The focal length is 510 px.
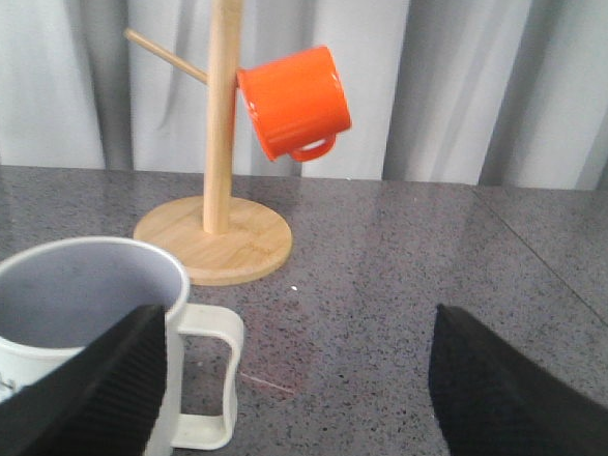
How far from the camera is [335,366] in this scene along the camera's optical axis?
1.072ft

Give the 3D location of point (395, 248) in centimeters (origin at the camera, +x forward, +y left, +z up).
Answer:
(46.3, -8.3, -1.8)

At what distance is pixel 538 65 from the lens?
0.58m

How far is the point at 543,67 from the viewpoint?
1.884 ft

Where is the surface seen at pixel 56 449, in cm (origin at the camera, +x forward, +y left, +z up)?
(7.4, 3.5, -3.1)

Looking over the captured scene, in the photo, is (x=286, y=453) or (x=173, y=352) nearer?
(x=173, y=352)

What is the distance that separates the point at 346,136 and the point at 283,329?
0.27 metres

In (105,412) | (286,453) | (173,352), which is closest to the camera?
(105,412)

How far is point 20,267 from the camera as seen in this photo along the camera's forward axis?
22.6 cm

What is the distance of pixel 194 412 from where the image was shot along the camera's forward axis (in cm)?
28.4

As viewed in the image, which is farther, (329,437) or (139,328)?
(329,437)

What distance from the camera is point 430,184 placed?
1.969 feet

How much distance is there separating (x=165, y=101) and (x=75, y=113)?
91mm

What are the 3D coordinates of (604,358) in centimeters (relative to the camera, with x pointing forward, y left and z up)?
(36.5, -21.1, -9.1)

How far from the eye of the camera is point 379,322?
368 millimetres

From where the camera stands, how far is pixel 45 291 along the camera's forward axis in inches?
9.51

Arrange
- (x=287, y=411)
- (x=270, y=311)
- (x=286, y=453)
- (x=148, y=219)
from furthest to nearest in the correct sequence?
(x=148, y=219) → (x=270, y=311) → (x=287, y=411) → (x=286, y=453)

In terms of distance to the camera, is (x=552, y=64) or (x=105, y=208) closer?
(x=105, y=208)

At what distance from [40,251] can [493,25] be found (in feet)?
1.53

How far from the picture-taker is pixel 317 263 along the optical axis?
0.43m

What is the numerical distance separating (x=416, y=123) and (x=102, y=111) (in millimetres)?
343

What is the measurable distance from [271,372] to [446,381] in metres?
0.21

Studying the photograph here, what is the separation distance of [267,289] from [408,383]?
0.12m
